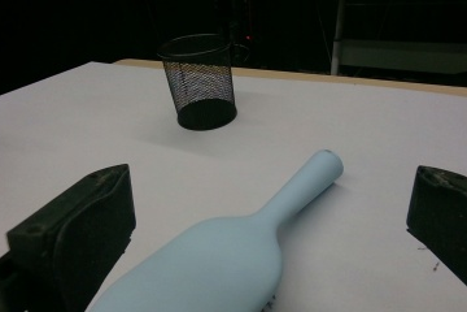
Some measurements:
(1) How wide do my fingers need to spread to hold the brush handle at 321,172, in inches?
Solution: 1 in
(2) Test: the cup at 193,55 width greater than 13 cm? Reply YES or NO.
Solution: NO
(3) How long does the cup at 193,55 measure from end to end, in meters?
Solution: 0.13 m
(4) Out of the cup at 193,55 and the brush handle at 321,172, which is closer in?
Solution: the brush handle
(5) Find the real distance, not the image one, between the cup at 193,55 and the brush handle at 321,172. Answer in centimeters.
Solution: 18 cm
